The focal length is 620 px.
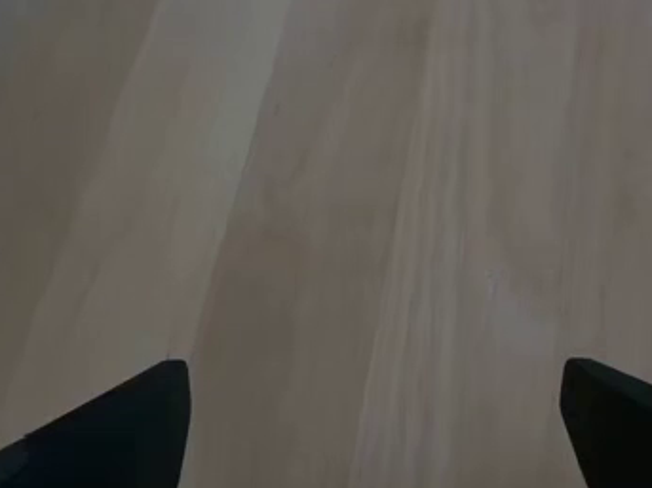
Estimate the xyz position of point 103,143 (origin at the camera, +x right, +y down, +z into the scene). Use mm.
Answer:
(-68, -31, 191)

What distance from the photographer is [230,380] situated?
0.511 ft

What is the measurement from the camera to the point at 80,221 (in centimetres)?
18.0

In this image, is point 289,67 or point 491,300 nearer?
point 491,300

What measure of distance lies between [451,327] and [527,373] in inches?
0.86

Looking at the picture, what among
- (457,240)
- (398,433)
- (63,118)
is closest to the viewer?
(398,433)

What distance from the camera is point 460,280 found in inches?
6.46

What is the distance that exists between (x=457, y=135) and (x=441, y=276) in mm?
45

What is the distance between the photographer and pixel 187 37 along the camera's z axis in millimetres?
208

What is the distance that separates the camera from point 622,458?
0.286 ft

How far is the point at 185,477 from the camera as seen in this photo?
146mm

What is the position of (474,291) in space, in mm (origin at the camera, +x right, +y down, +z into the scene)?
(39, 13, 162)

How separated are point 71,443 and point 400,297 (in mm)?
104

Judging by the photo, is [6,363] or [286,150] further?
[286,150]

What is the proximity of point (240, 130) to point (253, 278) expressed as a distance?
0.049 m

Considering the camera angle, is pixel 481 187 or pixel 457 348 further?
pixel 481 187

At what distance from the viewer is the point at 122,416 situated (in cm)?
8.1

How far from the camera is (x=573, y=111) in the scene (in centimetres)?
18.5

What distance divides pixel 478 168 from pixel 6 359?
0.141 m

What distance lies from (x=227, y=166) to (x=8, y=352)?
0.080m

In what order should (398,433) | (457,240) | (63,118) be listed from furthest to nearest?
(63,118) → (457,240) → (398,433)

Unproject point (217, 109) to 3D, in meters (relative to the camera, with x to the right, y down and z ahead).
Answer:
(-0.034, -0.042, 0.194)

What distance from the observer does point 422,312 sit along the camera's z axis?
0.527 feet
